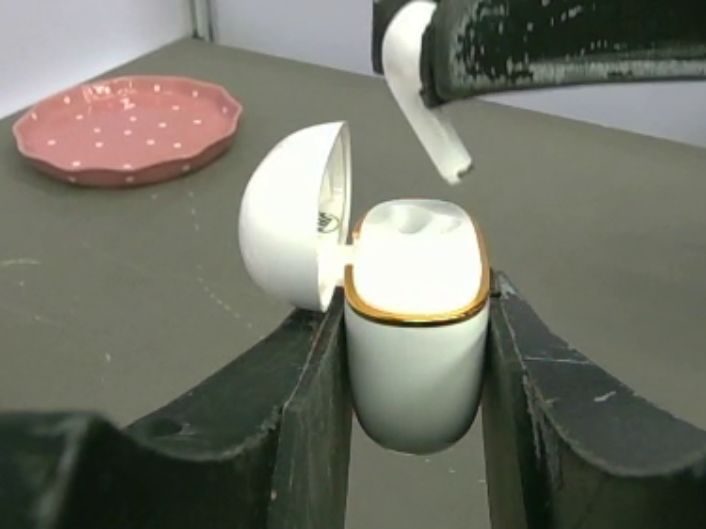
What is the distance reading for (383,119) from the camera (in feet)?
2.392

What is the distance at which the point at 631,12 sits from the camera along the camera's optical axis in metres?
0.115

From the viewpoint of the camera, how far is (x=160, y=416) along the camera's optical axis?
0.083 meters

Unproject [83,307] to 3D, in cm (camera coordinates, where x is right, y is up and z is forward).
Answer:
(-17.5, -2.7, 49.9)

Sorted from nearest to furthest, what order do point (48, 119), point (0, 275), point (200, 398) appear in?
1. point (200, 398)
2. point (0, 275)
3. point (48, 119)

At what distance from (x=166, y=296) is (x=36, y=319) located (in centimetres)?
8.0

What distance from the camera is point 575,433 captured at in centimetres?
7.3

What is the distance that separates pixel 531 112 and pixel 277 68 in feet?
0.978

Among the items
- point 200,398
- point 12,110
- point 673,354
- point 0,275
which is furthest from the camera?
point 12,110

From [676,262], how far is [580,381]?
1.611 feet

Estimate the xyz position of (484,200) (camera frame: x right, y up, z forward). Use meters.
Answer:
(0.110, 0.054, 0.605)

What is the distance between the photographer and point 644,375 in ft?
1.444

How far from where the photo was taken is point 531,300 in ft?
1.641

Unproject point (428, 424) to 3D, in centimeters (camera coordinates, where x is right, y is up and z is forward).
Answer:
(1.1, -2.4, 11.1)

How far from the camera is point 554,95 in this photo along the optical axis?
784 mm

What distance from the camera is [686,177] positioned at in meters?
0.633

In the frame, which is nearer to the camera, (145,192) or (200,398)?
(200,398)

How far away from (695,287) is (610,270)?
0.060m

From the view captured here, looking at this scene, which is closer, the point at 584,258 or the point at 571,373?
the point at 571,373

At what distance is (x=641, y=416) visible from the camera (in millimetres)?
79

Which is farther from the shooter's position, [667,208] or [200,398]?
[667,208]

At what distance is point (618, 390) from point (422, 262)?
36mm

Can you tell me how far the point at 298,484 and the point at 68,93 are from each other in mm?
726
